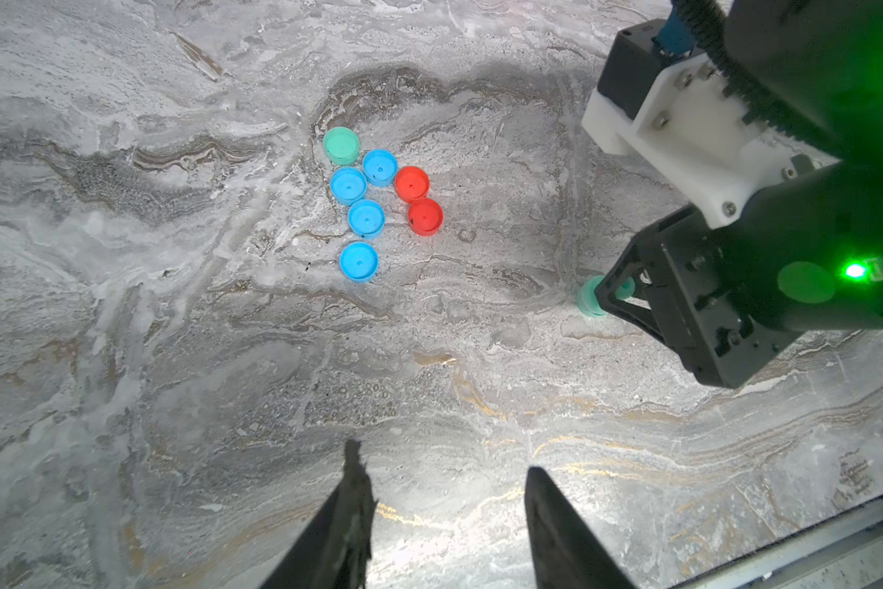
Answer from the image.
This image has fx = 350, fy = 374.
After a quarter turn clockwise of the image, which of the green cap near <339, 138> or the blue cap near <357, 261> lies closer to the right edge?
the green cap
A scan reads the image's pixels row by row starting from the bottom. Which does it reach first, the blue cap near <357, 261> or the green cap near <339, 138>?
the blue cap
